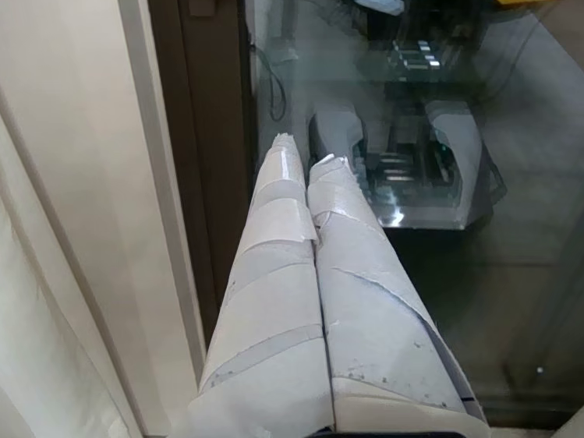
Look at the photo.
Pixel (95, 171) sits 565 mm from the camera.
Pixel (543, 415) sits 1197 mm from the camera.
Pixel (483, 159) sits 702 mm from the camera.
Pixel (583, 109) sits 640 mm from the camera.
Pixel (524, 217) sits 771 mm from the camera.
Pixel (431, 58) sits 599 mm from the camera.
